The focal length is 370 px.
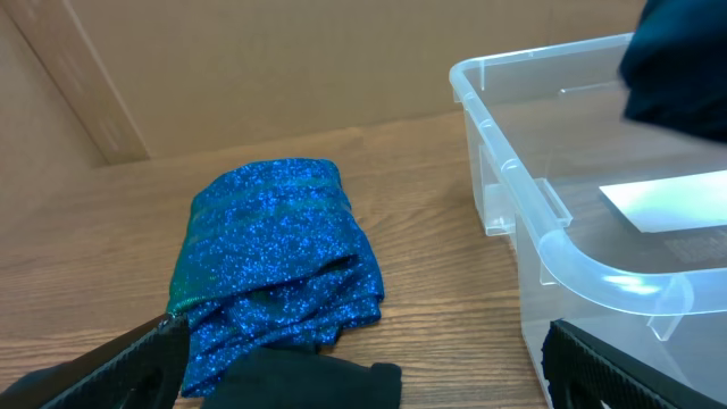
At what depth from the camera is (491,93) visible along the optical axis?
1.087ft

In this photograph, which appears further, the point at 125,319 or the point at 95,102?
the point at 95,102

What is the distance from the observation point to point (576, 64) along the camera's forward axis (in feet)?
1.033

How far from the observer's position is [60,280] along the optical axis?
398 millimetres

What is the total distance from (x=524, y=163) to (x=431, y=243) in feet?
0.416

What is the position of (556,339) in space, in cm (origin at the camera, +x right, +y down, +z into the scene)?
(4.6, 3.3, 8.9)

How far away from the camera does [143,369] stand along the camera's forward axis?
77 mm

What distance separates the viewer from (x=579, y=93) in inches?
12.90

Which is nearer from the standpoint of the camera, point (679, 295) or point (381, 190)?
point (679, 295)

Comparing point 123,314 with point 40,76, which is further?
point 40,76

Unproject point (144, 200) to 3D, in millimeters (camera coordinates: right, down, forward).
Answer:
(-311, -7, 518)

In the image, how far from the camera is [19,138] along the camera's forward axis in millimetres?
535

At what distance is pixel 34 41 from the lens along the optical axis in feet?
1.756

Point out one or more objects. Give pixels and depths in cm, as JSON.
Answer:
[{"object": "black garment", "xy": [308, 381], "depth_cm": 22.2}]

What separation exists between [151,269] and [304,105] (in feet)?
1.074

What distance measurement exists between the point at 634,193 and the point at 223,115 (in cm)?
55.8

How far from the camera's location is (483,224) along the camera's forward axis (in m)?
0.348

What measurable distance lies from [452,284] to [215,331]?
18.2 centimetres
